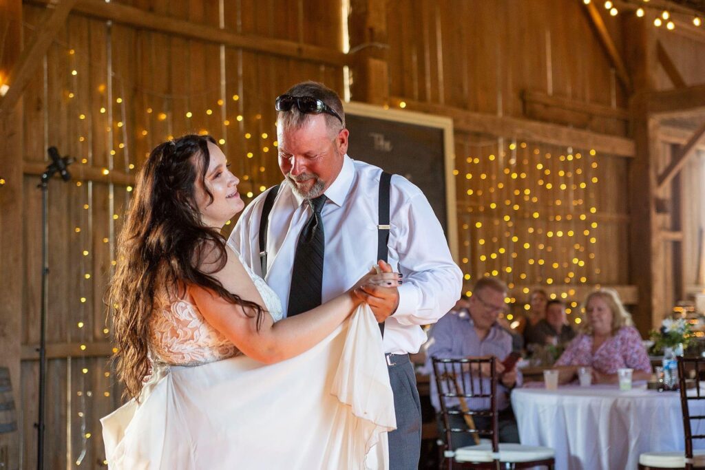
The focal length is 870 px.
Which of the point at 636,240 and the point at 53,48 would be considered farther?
the point at 636,240

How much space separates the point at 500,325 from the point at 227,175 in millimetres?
4137

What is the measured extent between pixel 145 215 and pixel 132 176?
4.89 meters

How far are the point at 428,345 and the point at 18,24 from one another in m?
3.60

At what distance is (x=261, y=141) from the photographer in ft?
24.9

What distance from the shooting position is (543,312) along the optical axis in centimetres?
937

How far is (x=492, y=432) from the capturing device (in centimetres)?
496

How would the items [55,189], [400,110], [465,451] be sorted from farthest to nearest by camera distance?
[400,110], [55,189], [465,451]

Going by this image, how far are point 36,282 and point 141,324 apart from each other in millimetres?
4521

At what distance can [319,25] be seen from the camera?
8.23 meters

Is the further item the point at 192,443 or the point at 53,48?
the point at 53,48

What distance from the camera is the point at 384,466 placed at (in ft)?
6.86

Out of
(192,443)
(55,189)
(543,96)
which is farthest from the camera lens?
(543,96)

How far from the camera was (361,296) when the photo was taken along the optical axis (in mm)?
2064

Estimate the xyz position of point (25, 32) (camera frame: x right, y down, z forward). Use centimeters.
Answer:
(-233, -145, 621)

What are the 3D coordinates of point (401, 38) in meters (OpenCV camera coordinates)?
(0.52, -2.06, 9.12)

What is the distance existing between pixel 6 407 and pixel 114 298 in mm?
3686

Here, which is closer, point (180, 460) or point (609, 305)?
point (180, 460)

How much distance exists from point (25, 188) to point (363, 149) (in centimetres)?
293

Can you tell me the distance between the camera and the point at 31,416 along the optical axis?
6102 millimetres

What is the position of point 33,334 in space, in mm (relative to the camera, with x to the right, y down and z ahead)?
(-2248, 699, 6121)

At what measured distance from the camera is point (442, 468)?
5387 mm

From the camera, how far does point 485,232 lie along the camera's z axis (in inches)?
387
